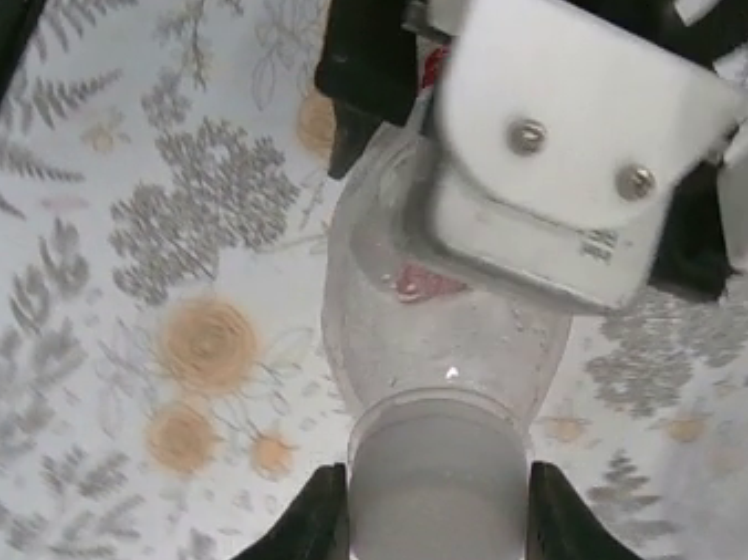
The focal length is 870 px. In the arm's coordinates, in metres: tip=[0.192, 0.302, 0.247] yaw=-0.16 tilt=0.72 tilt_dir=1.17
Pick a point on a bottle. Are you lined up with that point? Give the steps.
Bottle: at (443, 364)
Going straight down, the gripper lands at: (444, 484)
Offset right in the picture ≈ 0.002 m
Offset up in the picture ≈ 0.020 m
Picture right, in the arm's axes = (cos(yaw), sin(yaw)) = (cos(-0.16), sin(-0.16)) = (0.987, -0.159)
Picture up, in the arm's axes = (-sin(yaw), cos(yaw)) = (0.159, 0.987)
Move = offset right × picture right + offset up × picture up = 0.002 × (0.987, -0.159) + 0.020 × (0.159, 0.987) = (0.005, 0.019) m
Goal = tip + move = (0.192, 0.302) + (0.005, 0.019) = (0.197, 0.321) m
Distance to move = √(0.005² + 0.019²) = 0.01965 m
Lined up (within 0.02 m)? 0.01965 < 0.02, so yes
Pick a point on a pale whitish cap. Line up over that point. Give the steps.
Pale whitish cap: at (439, 468)
Going straight down, the gripper lands at: (444, 484)
Offset right in the picture ≈ -0.003 m
Offset up in the picture ≈ 0.008 m
Picture right, in the arm's axes = (cos(yaw), sin(yaw)) = (cos(-0.16), sin(-0.16)) = (0.987, -0.159)
Picture up, in the arm's axes = (-sin(yaw), cos(yaw)) = (0.159, 0.987)
Move = offset right × picture right + offset up × picture up = -0.003 × (0.987, -0.159) + 0.008 × (0.159, 0.987) = (-0.002, 0.008) m
Goal = tip + move = (0.192, 0.302) + (-0.002, 0.008) = (0.190, 0.310) m
Distance to move = √((-0.002)² + 0.008²) = 0.008 m
Already lined up (within 0.02 m)? 0.008 < 0.02, so yes
